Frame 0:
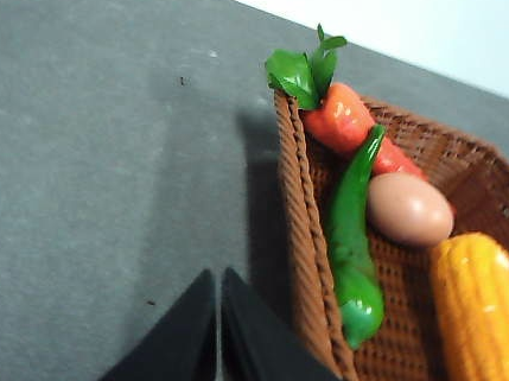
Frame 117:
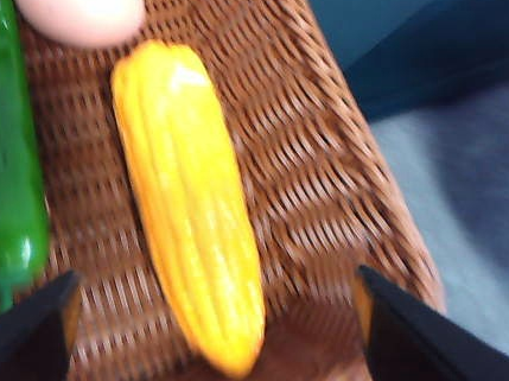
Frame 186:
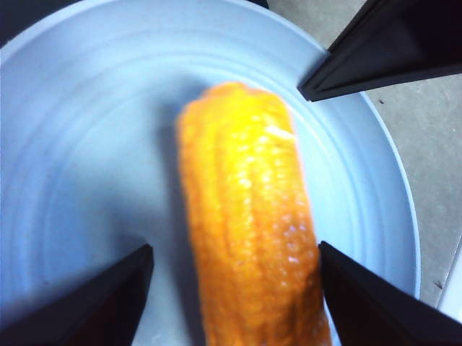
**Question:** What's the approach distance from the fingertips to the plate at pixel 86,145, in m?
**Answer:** around 0.025 m

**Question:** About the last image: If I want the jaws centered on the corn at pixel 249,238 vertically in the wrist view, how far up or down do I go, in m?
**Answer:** up by 0.015 m

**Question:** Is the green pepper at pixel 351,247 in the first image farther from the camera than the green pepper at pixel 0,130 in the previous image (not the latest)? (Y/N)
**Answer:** Y

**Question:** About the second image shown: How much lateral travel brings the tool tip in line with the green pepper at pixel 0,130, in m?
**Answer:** left by 0.091 m

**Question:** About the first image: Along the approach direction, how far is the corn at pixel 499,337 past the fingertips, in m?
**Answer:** around 0.104 m

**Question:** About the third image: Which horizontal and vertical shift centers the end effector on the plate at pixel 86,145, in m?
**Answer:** left by 0.062 m and up by 0.035 m

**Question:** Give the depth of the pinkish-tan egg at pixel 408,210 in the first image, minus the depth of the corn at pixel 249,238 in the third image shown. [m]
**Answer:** 0.240 m

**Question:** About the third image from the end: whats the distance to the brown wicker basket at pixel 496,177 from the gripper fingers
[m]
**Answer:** around 0.359 m

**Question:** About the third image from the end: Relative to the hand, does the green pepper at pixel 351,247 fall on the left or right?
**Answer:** right

